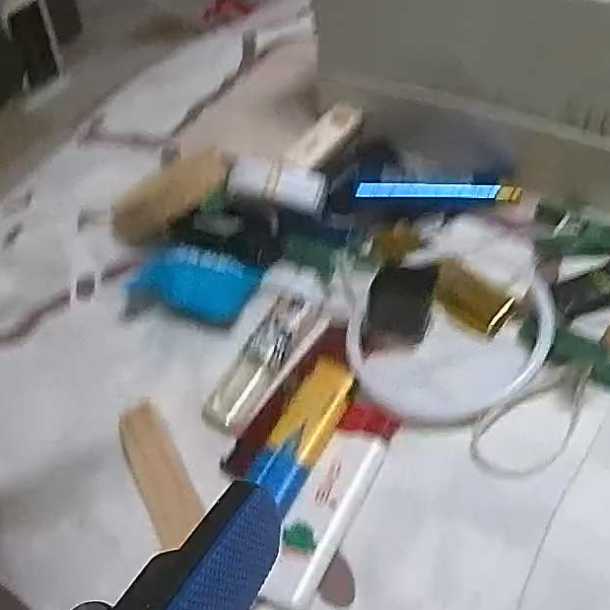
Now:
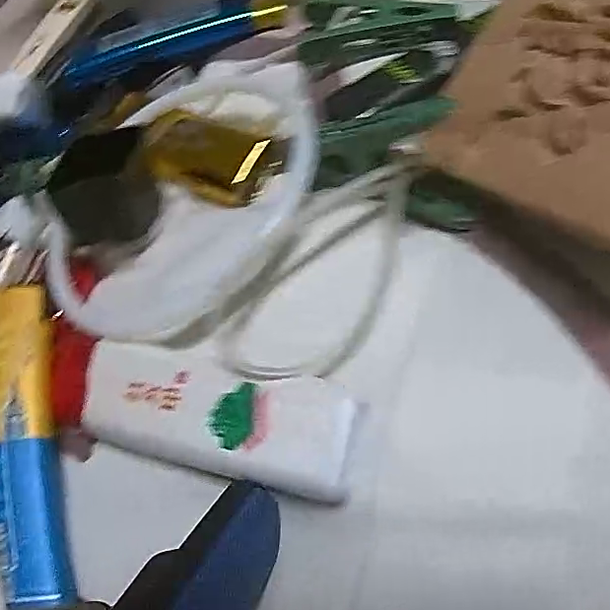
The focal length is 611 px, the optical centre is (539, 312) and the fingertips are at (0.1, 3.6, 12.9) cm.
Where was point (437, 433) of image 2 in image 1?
[589, 504]
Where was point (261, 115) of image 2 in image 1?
[511, 283]
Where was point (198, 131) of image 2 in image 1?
[464, 280]
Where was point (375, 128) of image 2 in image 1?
[583, 316]
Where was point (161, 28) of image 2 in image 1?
[430, 179]
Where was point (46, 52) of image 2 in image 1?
[323, 153]
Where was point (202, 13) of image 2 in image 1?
[461, 178]
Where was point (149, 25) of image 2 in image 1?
[414, 167]
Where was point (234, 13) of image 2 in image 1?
[484, 186]
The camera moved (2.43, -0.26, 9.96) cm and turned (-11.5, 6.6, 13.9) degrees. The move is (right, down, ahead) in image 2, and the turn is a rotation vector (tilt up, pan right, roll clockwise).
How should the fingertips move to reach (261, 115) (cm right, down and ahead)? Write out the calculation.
Match in image 1: (511, 283)
Lens distortion: too large to triangulate
Depth ≈ 15.4 cm
Right of the camera ≈ -7.9 cm
Down from the camera ≈ -5.6 cm
Offset = (right, down, depth) - fingertips = (-7.9, -5.6, 15.4) - (0.1, 3.6, 12.9) = (-8.0, -9.2, 2.5) cm
If I closed now, would that point be between the fingertips? no
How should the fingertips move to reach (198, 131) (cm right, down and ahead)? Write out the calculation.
Match in image 1: (464, 280)
Lens distortion: too large to triangulate
Depth ≈ 14.5 cm
Right of the camera ≈ -9.5 cm
Down from the camera ≈ -5.0 cm
Offset = (right, down, depth) - fingertips = (-9.5, -5.0, 14.5) - (0.1, 3.6, 12.9) = (-9.6, -8.6, 1.6) cm
If I closed now, would that point be between the fingertips? no
